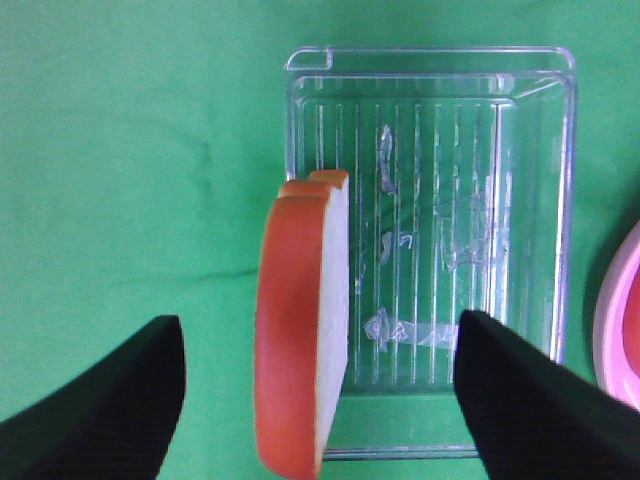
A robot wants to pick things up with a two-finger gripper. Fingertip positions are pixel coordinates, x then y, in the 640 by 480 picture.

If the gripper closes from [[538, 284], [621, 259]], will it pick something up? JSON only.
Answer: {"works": false, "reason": "finger_hits_object"}

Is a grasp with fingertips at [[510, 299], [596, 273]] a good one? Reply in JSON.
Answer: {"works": false, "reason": "off_balance"}

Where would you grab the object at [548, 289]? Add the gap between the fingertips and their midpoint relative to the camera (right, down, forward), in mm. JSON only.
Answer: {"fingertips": [[494, 194], [578, 169]], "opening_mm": 46, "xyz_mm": [115, -19, 262]}

